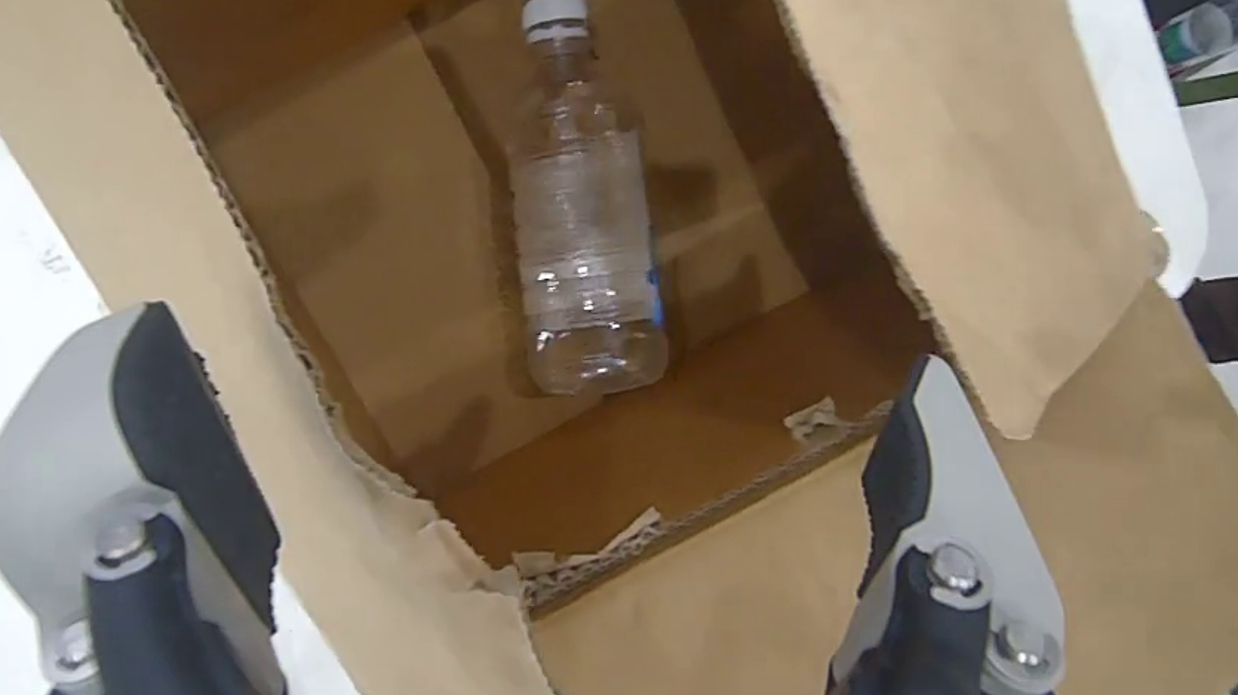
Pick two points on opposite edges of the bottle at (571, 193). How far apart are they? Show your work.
Real size ≈ 6.2 cm
Endpoints: (513, 199), (644, 186)
Size in the image = sqrt((644 - 513)^2 + (199 - 186)^2) = 132 px
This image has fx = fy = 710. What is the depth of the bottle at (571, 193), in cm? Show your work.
Distance from the camera = focal length * real size / size in the image = 710 * 6.2 / 132 = 33.3 cm
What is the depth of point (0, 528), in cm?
8.2
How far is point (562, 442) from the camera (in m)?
0.350
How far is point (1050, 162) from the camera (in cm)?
20.1
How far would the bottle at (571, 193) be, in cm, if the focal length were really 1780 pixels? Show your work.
Distance from the camera = focal length * real size / size in the image = 1780 * 6.2 / 132 = 83.6 cm
